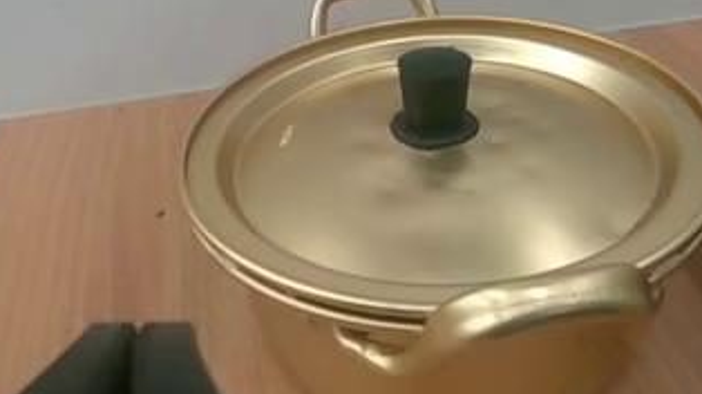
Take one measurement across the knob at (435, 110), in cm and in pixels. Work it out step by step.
True size: about 3.1 cm
Edges: (435, 48), (435, 148)
Size in the image = 148 - 48 = 100 px
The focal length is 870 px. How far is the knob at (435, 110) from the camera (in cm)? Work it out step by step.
Distance from the camera = focal length * true size / size in the image = 870 * 3.1 / 100 = 27.0 cm
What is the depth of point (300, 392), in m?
0.30
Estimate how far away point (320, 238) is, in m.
0.25
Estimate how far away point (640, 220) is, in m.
0.24
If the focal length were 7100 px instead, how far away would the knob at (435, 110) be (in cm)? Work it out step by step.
Distance from the camera = focal length * true size / size in the image = 7100 * 3.1 / 100 = 220.1 cm
